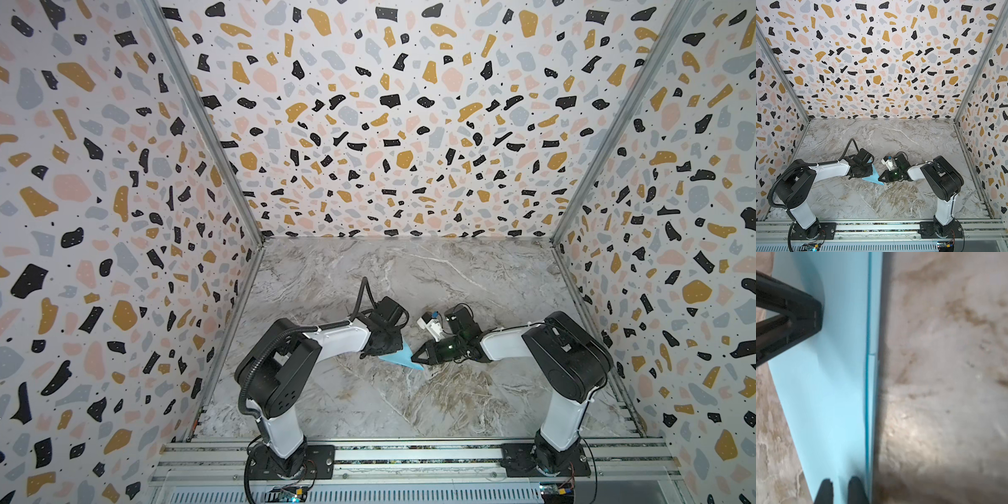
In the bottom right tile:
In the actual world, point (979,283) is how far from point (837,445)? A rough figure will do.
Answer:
8 cm
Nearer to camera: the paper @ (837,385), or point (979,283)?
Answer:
point (979,283)
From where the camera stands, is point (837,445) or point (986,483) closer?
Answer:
point (986,483)
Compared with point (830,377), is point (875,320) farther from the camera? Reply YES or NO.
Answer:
NO
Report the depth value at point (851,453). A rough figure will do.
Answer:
10 cm
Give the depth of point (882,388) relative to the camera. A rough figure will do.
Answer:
9 cm
